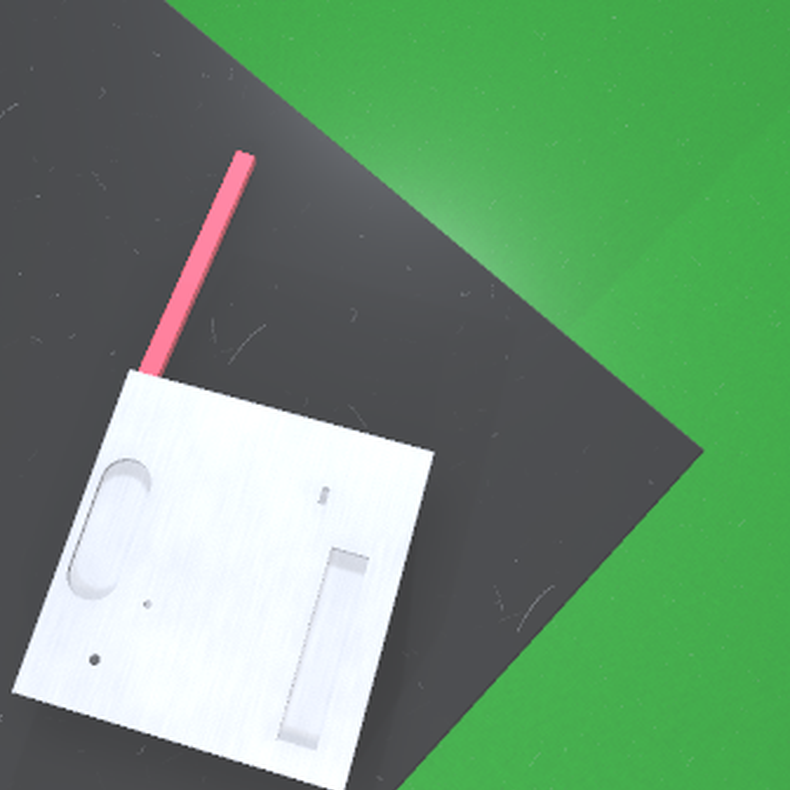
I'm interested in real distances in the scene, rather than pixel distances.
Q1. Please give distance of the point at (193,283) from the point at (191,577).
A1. about 9 inches

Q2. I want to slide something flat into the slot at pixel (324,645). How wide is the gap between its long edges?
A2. about 1 inch

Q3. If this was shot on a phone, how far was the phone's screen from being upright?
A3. about 69°

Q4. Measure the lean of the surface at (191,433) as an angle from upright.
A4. about 90°

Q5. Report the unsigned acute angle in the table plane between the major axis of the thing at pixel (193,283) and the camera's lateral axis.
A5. about 71°

